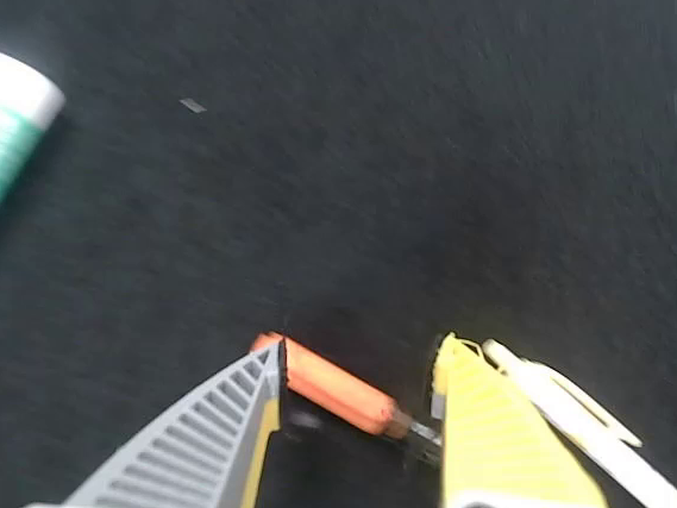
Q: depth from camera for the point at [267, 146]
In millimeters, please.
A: 187
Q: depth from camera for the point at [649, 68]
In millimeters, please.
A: 239
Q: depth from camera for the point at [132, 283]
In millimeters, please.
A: 171
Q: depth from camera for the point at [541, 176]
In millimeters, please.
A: 212
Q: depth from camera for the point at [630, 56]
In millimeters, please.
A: 237
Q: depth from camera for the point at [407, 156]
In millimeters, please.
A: 200
